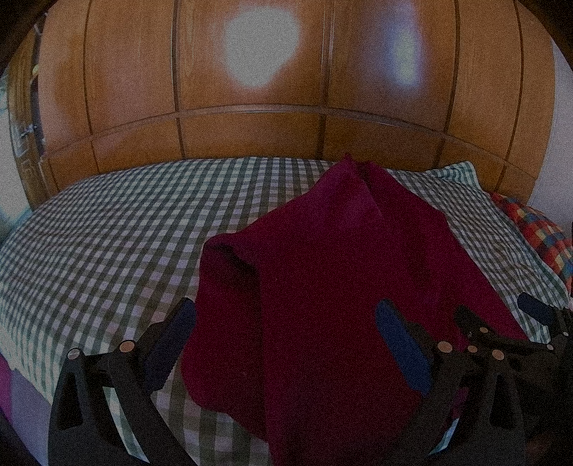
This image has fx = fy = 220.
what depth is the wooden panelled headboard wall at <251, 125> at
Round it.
I'd say 50 centimetres.
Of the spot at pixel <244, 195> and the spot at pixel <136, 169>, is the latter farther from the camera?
Yep.
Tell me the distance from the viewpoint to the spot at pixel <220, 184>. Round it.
The depth is 40 centimetres.
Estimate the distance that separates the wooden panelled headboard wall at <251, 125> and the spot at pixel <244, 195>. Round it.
It's about 24 centimetres.
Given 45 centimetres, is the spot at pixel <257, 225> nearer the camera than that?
Yep.
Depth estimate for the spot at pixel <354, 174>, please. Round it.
Approximately 43 centimetres.
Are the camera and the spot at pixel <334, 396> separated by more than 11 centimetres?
Yep.
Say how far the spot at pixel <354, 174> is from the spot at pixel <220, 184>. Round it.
About 27 centimetres, straight-line.
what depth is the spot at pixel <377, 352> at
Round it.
The camera is 17 centimetres from the spot at pixel <377, 352>.
